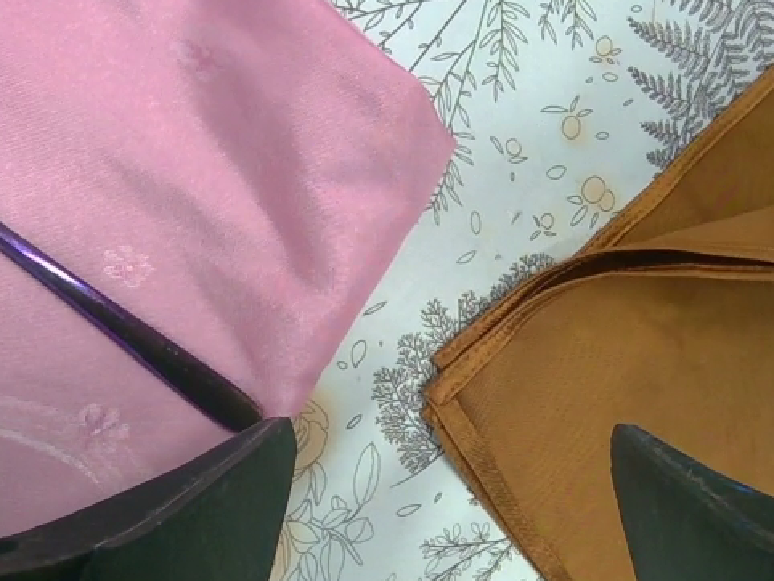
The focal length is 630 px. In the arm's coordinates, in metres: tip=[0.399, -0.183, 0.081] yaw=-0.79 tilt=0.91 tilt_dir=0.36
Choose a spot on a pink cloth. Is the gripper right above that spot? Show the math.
Pink cloth: pixel (191, 134)
Going straight down, the gripper lands at: (364, 403)
Offset right in the picture ≈ -0.051 m
Offset up in the picture ≈ 0.075 m
Picture right, in the arm's axes = (cos(yaw), sin(yaw)) = (cos(-0.79), sin(-0.79)) = (0.704, -0.710)
Picture up, in the arm's axes = (-sin(yaw), cos(yaw)) = (0.710, 0.704)
Move = offset right × picture right + offset up × picture up = -0.051 × (0.704, -0.710) + 0.075 × (0.710, 0.704) = (0.017, 0.089) m
New position = tip + move = (0.399, -0.183) + (0.017, 0.089) = (0.416, -0.094) m
Distance to move = √(0.017² + 0.089²) = 0.091 m
Lined up (within 0.02 m)? 0.091 ≥ 0.02, so no
